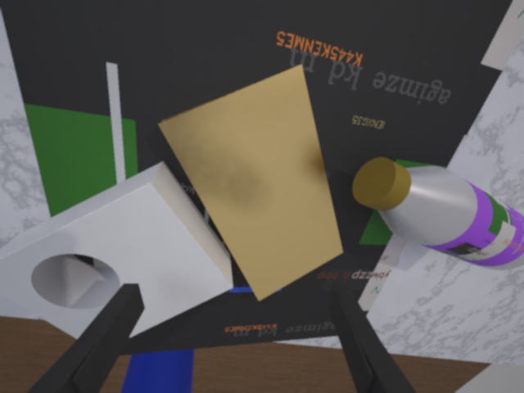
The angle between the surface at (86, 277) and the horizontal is 90 degrees.
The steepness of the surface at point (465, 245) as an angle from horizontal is 21 degrees.
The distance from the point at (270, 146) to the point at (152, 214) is 7 cm.
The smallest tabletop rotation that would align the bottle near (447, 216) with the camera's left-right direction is 26 degrees.
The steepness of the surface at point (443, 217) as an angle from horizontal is 25 degrees.
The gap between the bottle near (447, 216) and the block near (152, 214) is 9 cm.
